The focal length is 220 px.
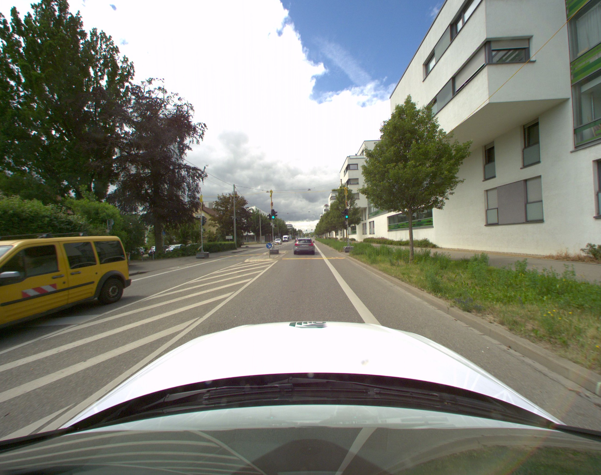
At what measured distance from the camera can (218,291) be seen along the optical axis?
6.65m

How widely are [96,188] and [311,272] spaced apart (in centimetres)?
3249

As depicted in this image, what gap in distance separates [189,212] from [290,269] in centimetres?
1953

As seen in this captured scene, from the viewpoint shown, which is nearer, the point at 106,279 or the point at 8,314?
the point at 8,314

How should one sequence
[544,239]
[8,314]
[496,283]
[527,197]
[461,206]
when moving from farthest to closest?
[461,206] > [527,197] > [544,239] > [496,283] > [8,314]

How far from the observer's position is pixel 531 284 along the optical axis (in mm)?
4768

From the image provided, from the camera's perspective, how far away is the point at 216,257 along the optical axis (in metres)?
22.6

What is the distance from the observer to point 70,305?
4955mm

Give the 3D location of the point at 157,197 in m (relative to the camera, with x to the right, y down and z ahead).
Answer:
(-18.44, -4.78, 28.12)

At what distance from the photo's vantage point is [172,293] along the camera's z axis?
653 centimetres

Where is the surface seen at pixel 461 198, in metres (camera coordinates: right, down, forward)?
(11.70, -2.75, 16.84)

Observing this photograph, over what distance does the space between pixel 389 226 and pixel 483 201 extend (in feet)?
59.1

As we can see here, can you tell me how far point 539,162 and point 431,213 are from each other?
12.8 m

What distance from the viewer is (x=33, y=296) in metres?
4.24

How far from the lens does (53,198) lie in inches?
859

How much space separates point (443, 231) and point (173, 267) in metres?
21.3

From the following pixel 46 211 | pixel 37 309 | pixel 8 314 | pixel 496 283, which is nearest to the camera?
pixel 8 314

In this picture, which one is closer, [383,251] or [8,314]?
[8,314]

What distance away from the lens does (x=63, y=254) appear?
5.27 m

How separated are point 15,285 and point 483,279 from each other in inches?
391

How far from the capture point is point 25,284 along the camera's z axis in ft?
13.6

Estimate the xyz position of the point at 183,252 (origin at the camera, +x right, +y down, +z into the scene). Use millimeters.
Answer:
(-13148, 1781, 24512)

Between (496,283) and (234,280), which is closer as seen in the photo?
(496,283)
